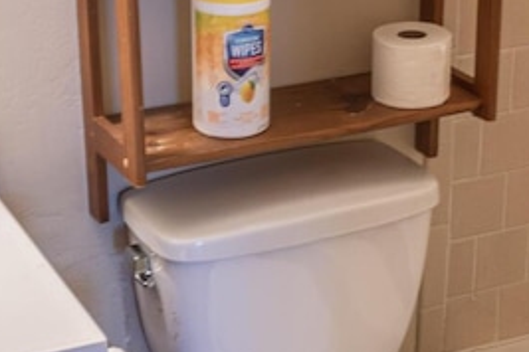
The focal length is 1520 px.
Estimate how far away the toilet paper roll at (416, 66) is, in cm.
214.6
